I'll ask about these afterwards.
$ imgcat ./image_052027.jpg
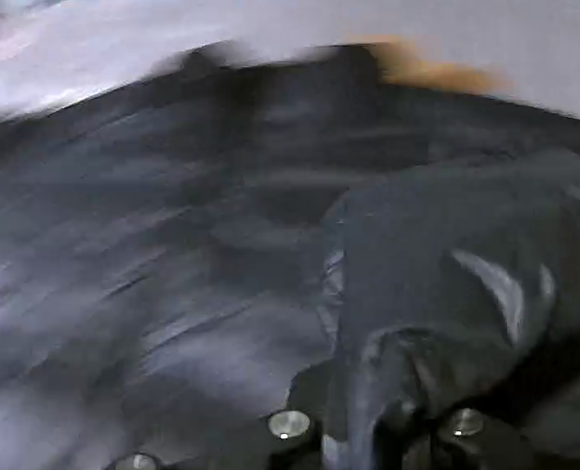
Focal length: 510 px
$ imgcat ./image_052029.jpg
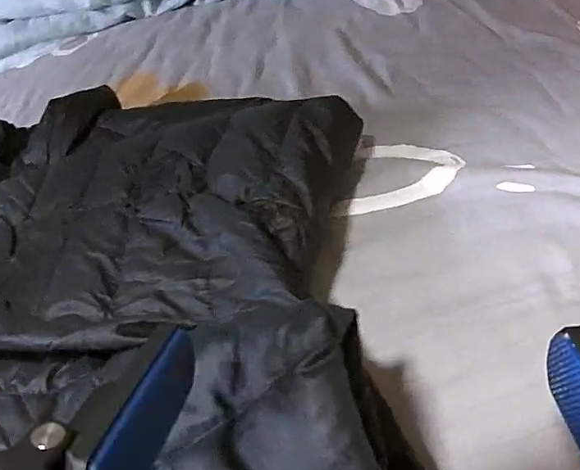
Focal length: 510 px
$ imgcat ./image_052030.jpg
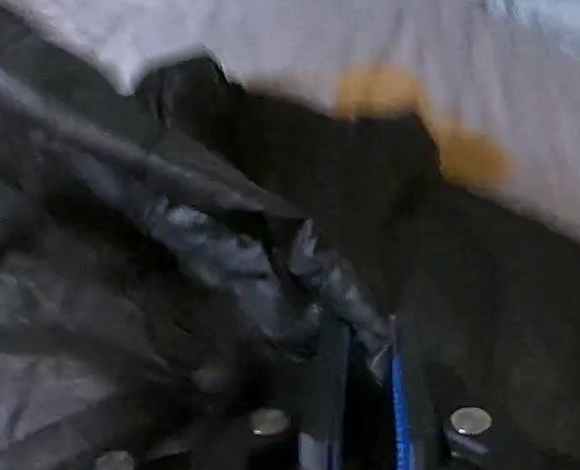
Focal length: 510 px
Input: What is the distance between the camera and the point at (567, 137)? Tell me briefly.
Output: It's roughly 0.362 m from the lens.
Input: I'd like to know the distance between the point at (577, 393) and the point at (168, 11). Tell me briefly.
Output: My estimate is 0.390 m.
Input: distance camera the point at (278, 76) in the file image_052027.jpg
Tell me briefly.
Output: It's about 0.343 m away.
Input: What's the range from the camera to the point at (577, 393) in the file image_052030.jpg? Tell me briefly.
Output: 0.200 m, roughly.
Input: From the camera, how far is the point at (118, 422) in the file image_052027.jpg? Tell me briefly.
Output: 0.179 m.
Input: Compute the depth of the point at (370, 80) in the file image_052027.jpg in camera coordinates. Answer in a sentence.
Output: The camera is 0.295 m from the point at (370, 80) in the file image_052027.jpg.
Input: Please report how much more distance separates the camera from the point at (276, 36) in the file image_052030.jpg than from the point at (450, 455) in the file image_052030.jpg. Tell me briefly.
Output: 0.302 m farther.
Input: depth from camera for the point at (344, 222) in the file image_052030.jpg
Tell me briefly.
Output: I'd estimate 0.231 m.
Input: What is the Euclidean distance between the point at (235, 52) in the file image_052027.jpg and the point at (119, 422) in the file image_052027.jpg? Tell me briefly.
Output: Roughly 0.349 m in a straight line.
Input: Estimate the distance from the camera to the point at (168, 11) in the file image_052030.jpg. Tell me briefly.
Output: That's 0.377 m.
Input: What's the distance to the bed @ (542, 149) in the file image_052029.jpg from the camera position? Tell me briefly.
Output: It's roughly 0.282 m from the lens.
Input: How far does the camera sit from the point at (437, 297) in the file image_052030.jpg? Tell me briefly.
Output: Roughly 0.219 m.
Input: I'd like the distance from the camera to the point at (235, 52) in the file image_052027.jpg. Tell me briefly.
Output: I'd estimate 0.436 m.
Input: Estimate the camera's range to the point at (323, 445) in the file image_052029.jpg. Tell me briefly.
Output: About 0.117 m.
